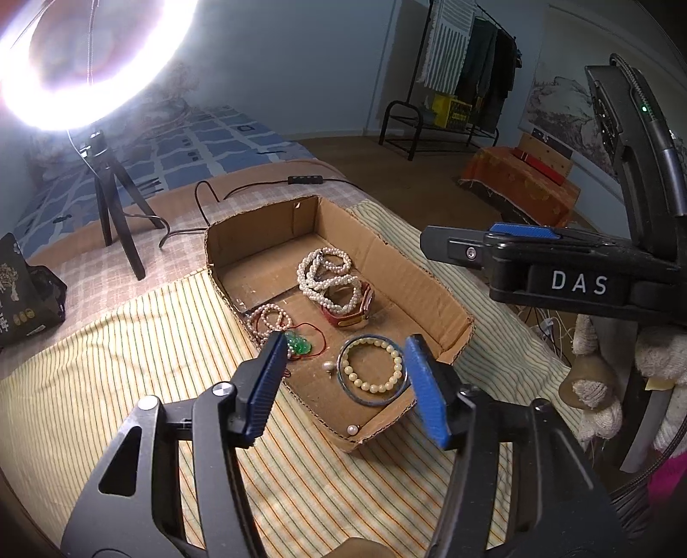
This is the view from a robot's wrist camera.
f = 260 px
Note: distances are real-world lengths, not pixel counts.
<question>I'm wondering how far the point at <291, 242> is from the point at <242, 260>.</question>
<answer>2.8 inches.</answer>
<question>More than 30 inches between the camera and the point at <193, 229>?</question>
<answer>No.</answer>
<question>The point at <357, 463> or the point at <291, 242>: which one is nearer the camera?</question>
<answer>The point at <357, 463>.</answer>
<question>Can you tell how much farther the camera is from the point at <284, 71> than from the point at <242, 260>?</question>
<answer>38.3 inches.</answer>
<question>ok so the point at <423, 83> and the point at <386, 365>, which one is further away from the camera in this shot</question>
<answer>The point at <423, 83>.</answer>
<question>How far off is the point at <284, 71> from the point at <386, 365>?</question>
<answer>68.9 inches.</answer>
